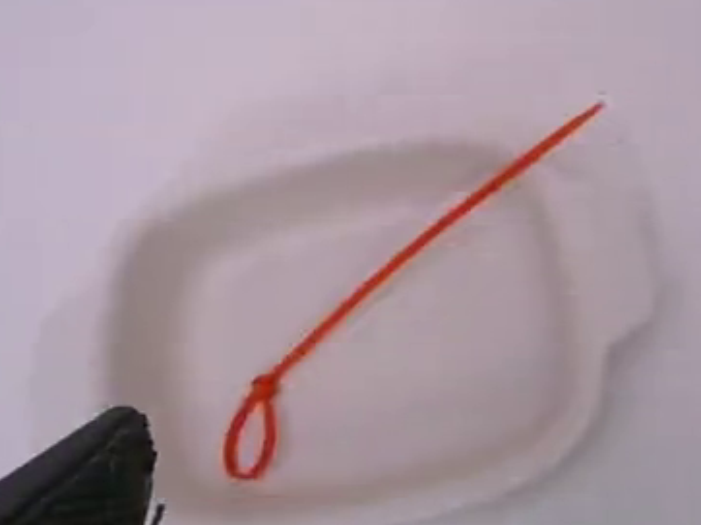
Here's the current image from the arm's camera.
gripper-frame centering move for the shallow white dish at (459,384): Right: 0.2 inches; down: 5.4 inches.
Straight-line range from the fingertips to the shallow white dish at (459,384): 8.3 inches.
